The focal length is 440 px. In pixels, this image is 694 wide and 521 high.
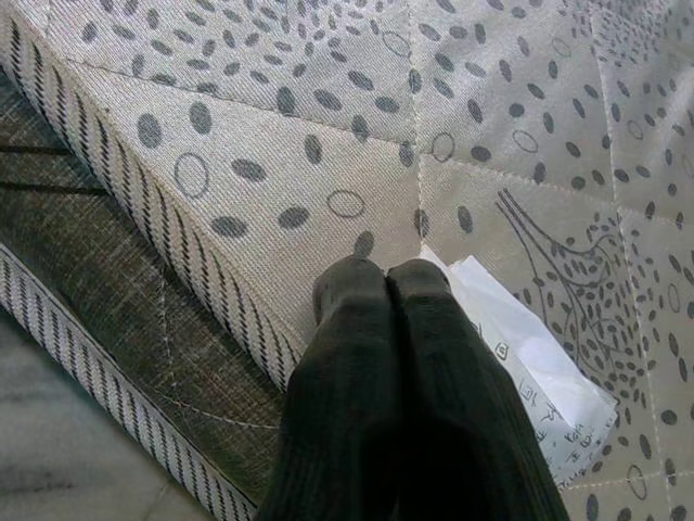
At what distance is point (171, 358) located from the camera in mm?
106

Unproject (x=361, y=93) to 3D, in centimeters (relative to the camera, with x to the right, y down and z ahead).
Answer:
(0.5, -5.0, 13.1)

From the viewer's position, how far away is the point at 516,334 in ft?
0.421

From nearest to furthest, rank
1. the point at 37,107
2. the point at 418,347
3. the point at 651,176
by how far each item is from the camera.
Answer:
the point at 418,347 < the point at 37,107 < the point at 651,176

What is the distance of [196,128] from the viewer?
0.354 ft

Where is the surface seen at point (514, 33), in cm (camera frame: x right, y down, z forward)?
(6.6, -9.0, 17.2)

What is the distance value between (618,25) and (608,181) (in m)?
0.090

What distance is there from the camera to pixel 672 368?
17.1cm

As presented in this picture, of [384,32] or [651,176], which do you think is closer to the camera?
[384,32]

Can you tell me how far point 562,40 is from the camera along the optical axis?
18.6cm

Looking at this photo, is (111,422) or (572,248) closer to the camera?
(111,422)

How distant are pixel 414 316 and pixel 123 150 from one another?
74 mm

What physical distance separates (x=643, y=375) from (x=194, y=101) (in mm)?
176

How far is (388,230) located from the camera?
0.123 metres

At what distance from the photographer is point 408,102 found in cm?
13.8

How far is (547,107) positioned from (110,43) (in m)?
0.150

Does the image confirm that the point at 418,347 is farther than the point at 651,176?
No

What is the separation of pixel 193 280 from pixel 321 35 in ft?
0.271

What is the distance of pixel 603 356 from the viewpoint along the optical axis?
15.4 centimetres

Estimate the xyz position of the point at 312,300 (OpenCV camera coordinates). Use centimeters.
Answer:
(-0.8, 0.9, 10.8)

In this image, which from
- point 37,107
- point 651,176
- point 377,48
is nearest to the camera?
point 37,107

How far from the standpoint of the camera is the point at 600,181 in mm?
176

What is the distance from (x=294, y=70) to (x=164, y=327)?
7.7cm
